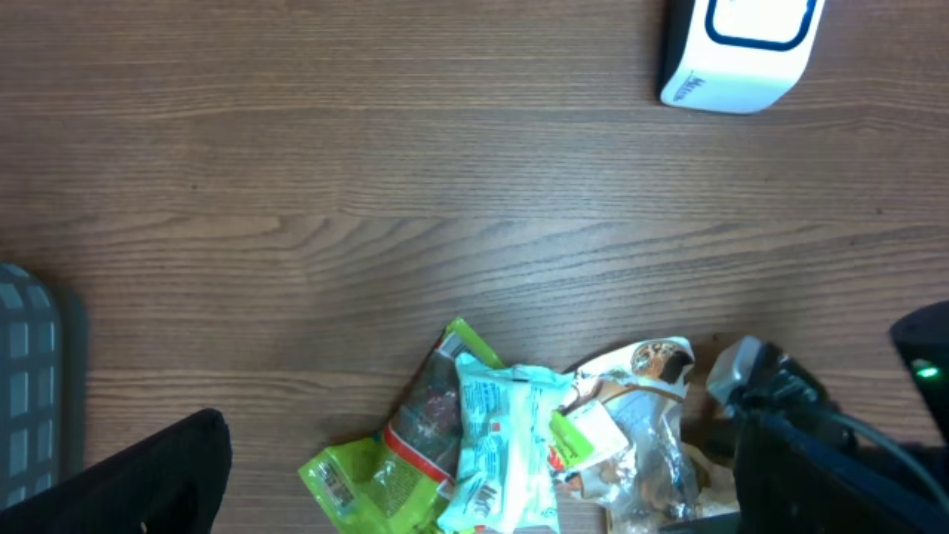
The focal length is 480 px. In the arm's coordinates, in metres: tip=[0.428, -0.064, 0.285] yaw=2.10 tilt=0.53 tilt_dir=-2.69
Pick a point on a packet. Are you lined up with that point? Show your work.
Packet: pixel (506, 499)
Spot straight below the gripper: (459, 337)
Error right in the image ≈ 0.031 m
Error up in the image ≈ -0.102 m
Image right, in the arm's axes = (cos(yaw), sin(yaw)) = (cos(2.10), sin(2.10)) = (-0.505, 0.863)
Image up, in the arm's axes = (-sin(yaw), cos(yaw)) = (-0.863, -0.505)
Move = error right * image right + error up * image up = 0.031 * (-0.505, 0.863) + (-0.102) * (-0.863, -0.505) = (0.072, 0.078) m
New position = tip + move = (0.428, -0.064) + (0.072, 0.078) = (0.500, 0.014) m
Length of the move = sqrt(0.072^2 + 0.078^2) = 0.106 m
Lined up (within 0.02 m)? 0.106 >= 0.02, so no
